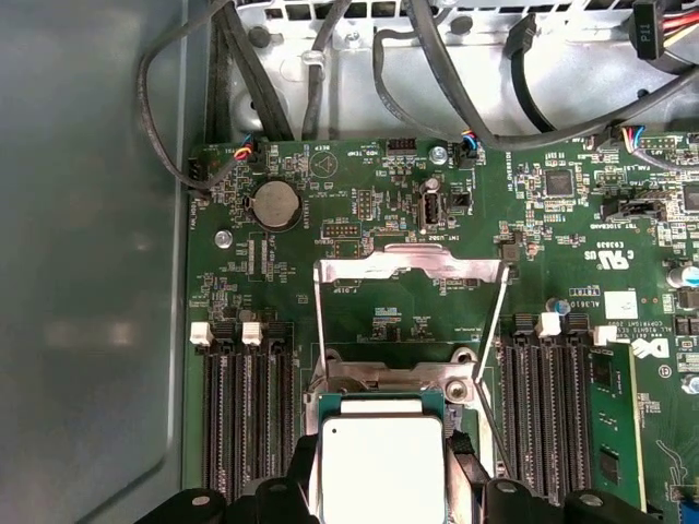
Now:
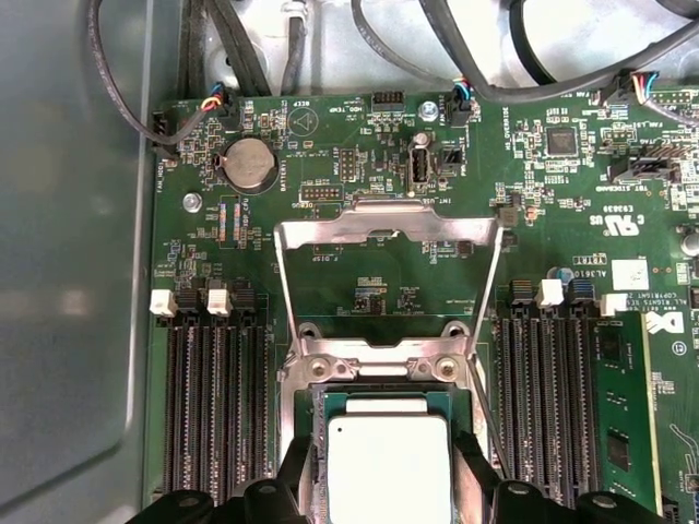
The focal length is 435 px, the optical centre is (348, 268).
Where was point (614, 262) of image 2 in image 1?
[606, 294]
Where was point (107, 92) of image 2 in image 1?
[153, 147]
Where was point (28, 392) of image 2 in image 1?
[96, 420]
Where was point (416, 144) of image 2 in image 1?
[428, 189]
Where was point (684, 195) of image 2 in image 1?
[669, 232]
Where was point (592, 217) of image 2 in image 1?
[587, 253]
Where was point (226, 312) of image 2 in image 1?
[258, 342]
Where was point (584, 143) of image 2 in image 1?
[580, 185]
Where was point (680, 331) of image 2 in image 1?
[666, 356]
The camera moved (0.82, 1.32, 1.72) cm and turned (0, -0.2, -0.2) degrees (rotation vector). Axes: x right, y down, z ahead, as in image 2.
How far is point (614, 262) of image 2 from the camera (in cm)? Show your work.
Same point in image 1: (606, 294)
Lens distortion: small
Corrected for the turn = (606, 294) rotated by (0, 0.2, 0.2) degrees = (608, 295)
Parallax in y = 295 − 262 = 33 px
Pixels from centre = 295 − 268 = 27 px
Depth = (focal length × move down − pixels from centre × move ahead) / parallax = (435 × 1.32 − 27 × 1.72) / 33 = (574.2 − 46.44) / 33 = 527.76 / 33 = 16.0 cm
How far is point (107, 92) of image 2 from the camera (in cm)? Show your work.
Same point in image 1: (153, 147)
Lens distortion: small
Corrected for the turn = (153, 147) rotated by (0, 0.2, 0.2) degrees = (155, 147)
Parallax in y = 147 − 92 = 55 px
Pixels from centre = 147 − 268 = -121 px
Depth = (focal length × move down − pixels from centre × move ahead) / parallax = (435 × 1.32 − (-121) × 1.72) / 55 = (574.2 − (-208.12)) / 55 = 782.32 / 55 = 14.2 cm
